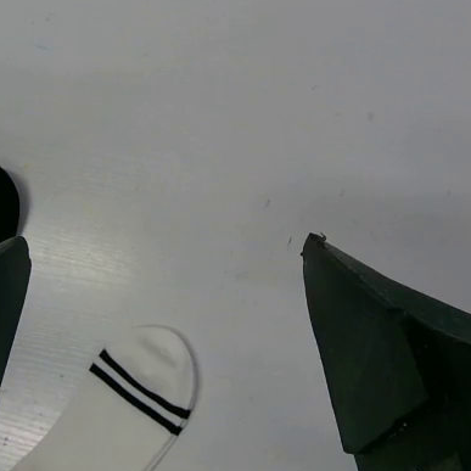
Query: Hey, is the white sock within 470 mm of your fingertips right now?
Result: Yes
